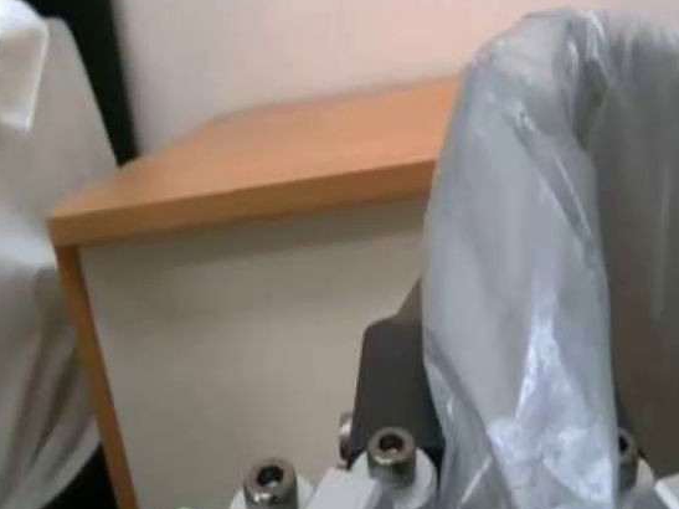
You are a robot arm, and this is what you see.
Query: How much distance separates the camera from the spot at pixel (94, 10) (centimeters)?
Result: Approx. 64.1 cm
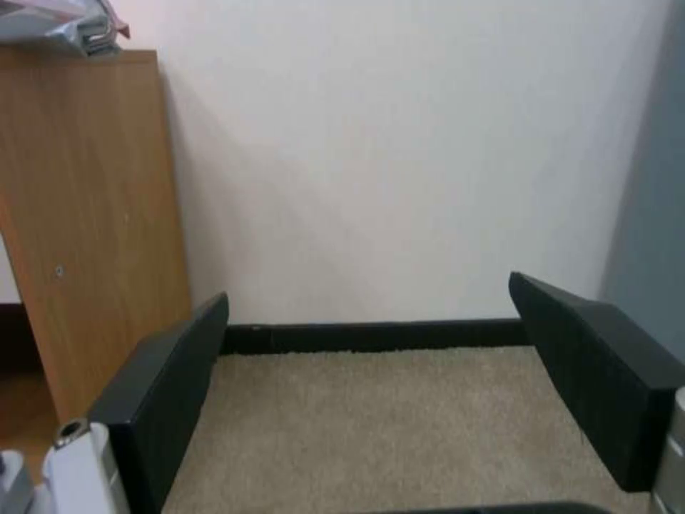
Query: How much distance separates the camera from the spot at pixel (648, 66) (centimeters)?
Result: Approx. 55.0 cm
